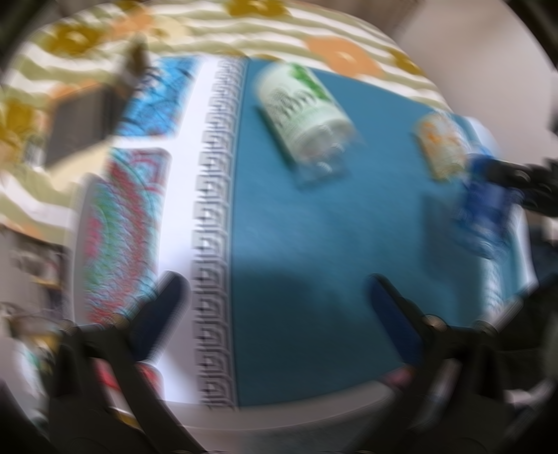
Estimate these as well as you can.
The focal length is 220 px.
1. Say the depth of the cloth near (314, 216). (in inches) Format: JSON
{"value_in": 7.5}
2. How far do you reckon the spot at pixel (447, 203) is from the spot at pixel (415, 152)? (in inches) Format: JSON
{"value_in": 3.5}
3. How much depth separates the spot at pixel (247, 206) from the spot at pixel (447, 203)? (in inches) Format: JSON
{"value_in": 2.1}
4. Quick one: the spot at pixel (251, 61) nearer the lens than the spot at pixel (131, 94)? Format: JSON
{"value": true}
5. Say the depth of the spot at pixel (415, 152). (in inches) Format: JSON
{"value_in": 9.7}
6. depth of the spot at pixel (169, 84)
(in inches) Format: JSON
{"value_in": 8.0}
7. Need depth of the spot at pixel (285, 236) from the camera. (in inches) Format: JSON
{"value_in": 7.1}
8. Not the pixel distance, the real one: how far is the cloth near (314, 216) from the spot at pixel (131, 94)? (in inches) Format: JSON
{"value_in": 22.7}
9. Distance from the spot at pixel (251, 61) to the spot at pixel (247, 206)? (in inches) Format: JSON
{"value_in": 8.3}
